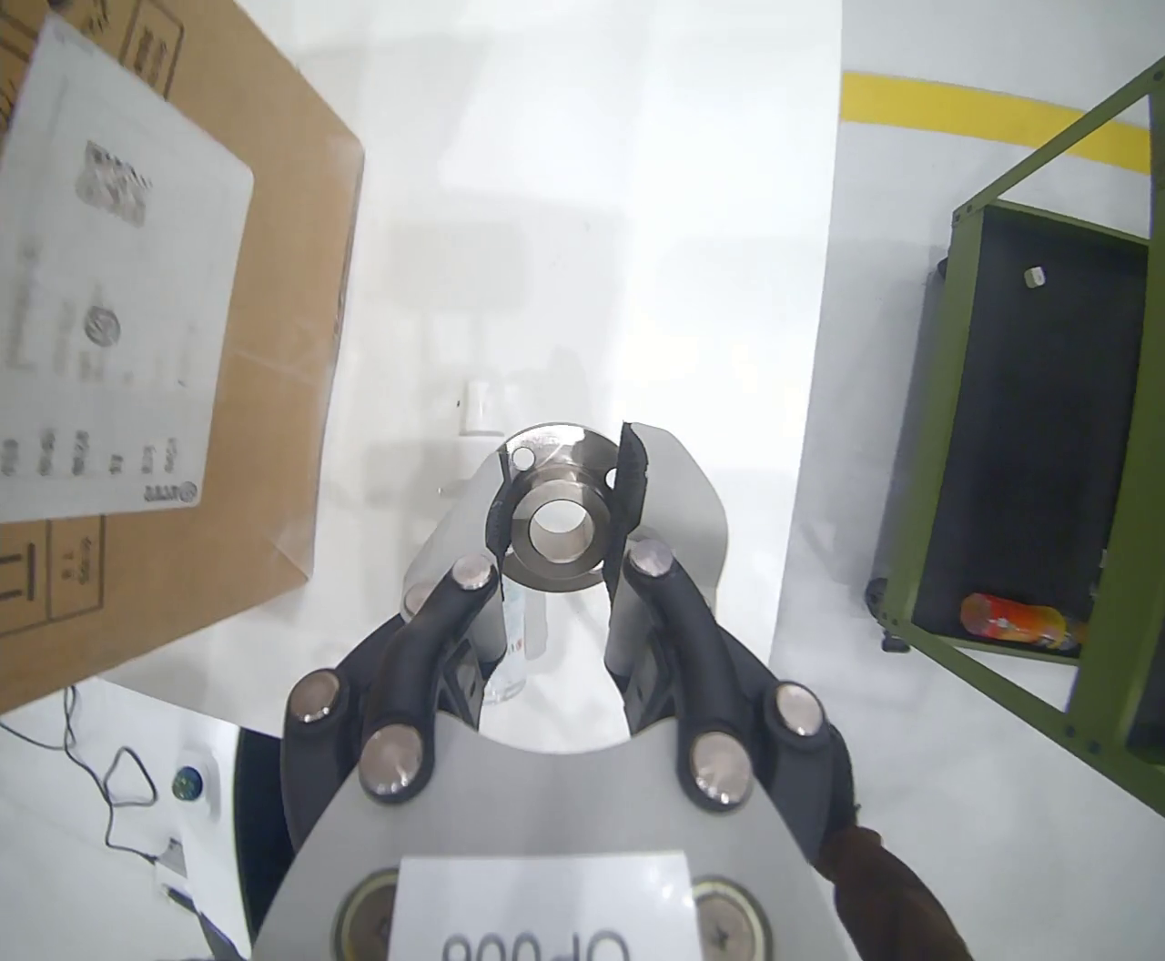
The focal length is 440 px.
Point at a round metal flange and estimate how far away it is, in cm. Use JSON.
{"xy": [556, 461], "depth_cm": 12.3}
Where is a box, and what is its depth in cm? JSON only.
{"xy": [91, 591], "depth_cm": 12.7}
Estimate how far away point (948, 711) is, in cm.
75.0
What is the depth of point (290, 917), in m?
0.043
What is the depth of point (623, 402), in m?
0.210
